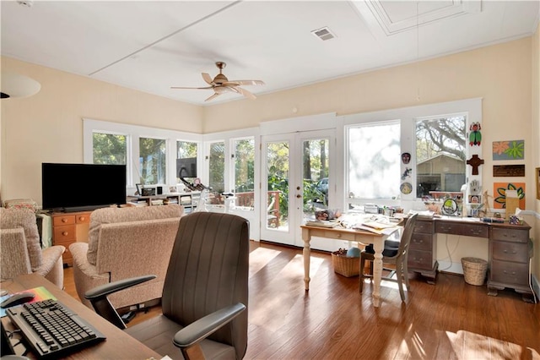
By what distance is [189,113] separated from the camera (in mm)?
6395

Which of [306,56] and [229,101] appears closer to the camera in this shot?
[306,56]

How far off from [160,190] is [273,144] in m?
2.35

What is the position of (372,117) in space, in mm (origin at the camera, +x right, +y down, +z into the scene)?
(1566, -947, 4359)

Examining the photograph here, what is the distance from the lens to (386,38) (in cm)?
343

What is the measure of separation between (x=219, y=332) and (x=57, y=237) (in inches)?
152

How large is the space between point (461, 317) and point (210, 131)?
218 inches

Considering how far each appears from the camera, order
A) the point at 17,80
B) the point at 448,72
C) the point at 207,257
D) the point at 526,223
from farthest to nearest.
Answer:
the point at 448,72 → the point at 526,223 → the point at 17,80 → the point at 207,257

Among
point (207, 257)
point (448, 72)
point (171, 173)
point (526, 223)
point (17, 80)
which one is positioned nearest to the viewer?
point (207, 257)

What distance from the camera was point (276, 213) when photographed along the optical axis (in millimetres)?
5527

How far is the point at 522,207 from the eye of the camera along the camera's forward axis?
336 cm

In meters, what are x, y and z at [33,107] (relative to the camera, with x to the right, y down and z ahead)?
(-3.43, -1.04, 4.13)

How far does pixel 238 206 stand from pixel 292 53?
3.37 meters

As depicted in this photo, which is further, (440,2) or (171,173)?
(171,173)

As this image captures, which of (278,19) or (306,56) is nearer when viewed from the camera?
(278,19)

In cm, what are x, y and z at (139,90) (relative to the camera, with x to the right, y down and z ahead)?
(-249, -170, 544)

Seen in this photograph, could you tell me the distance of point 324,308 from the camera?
9.18ft

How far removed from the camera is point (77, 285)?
252 centimetres

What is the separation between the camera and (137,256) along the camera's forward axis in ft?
7.86

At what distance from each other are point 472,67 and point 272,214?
12.6 ft

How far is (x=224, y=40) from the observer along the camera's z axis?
3.50 m

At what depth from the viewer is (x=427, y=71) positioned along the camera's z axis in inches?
156

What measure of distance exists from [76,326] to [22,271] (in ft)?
4.65
